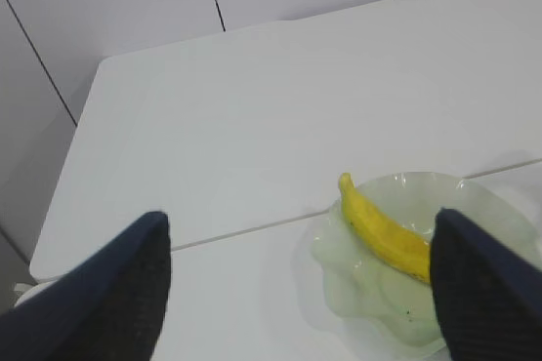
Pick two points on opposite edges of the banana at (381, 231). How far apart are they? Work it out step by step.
True size ≈ 3.9 cm
Edges: (369, 247), (392, 220)
Apparent size = √((392 − 369)² + (247 − 220)²) = 35 px
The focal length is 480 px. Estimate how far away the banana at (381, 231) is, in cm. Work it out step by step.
Depth = focal length × true size / apparent size = 480 × 3.9 / 35 = 53.5 cm
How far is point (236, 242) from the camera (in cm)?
59.2
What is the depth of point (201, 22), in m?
1.08
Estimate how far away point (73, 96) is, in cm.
114.2
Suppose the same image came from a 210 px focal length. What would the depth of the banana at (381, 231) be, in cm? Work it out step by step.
Depth = focal length × true size / apparent size = 210 × 3.9 / 35 = 23.4 cm
